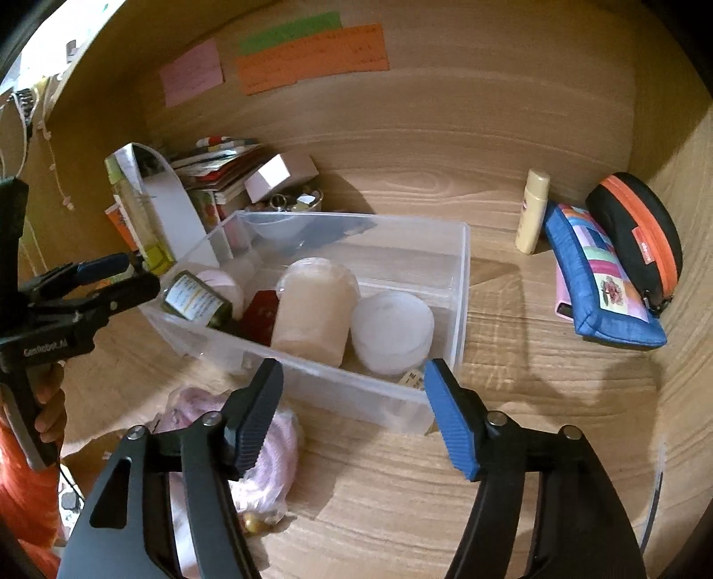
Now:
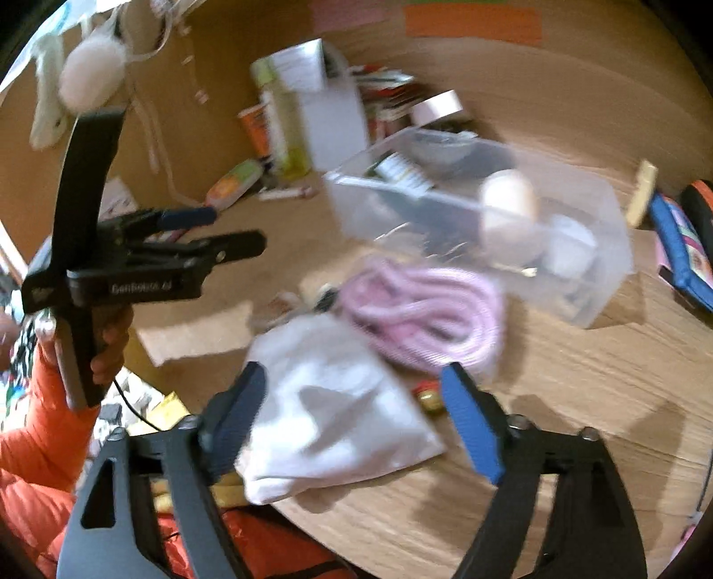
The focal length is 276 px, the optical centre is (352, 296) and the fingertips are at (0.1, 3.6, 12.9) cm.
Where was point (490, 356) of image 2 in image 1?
[272, 496]
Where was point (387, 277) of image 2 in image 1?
[184, 413]
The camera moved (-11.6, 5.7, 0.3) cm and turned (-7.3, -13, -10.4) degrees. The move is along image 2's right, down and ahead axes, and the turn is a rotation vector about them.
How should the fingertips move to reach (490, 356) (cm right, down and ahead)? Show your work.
Same point in image 1: (272, 496)
Lens distortion: too large to triangulate
Depth ≈ 14.6 cm
Right of the camera ≈ 8.1 cm
Down from the camera ≈ 3.6 cm
From the fingertips = (right, down, depth) − fingertips = (8.1, 3.6, 14.6) − (0.1, 3.6, 12.9) = (8.0, 0.0, 1.7) cm
Would the fingertips close on that exact spot? no
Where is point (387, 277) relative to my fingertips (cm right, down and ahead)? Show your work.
Same point in image 1: (184, 413)
Lens distortion: too large to triangulate
Depth ≈ 19.1 cm
Right of the camera = (x − centre x) × depth / focal length = (387 − 352) × 19.1 / 276 = 2.4 cm
Down from the camera = (y − centre y) × depth / focal length = (277 − 296) × 19.1 / 276 = -1.3 cm
From the fingertips = (right, down, depth) − fingertips = (2.4, -1.3, 19.1) − (0.1, 3.6, 12.9) = (2.3, -4.9, 6.2) cm
Would the fingertips close on that exact spot? no
